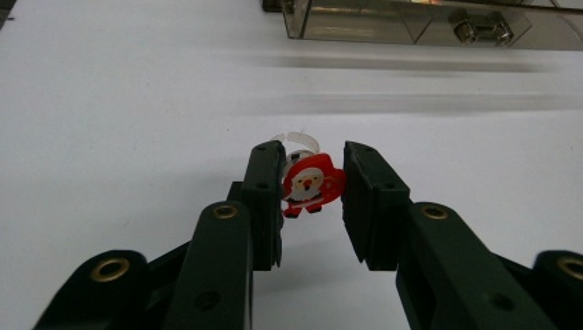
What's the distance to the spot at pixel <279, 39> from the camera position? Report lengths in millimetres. The distance from the camera to the spot at pixel <279, 39> is 210 mm.
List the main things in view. Black gripper, small Santa trinket, white surface, clear plastic object
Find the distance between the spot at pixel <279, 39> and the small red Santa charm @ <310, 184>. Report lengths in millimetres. Between the spot at pixel <279, 39> and the small red Santa charm @ <310, 184>, the distance is 147 mm.
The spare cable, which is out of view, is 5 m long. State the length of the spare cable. 5 m
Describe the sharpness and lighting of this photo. The photo is somewhat soft and grainy, with dim, diffuse lighting.
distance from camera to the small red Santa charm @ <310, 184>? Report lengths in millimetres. The camera's distance to the small red Santa charm @ <310, 184> comes out to 100 mm.
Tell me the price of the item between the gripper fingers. I can't tell its price from the photo.
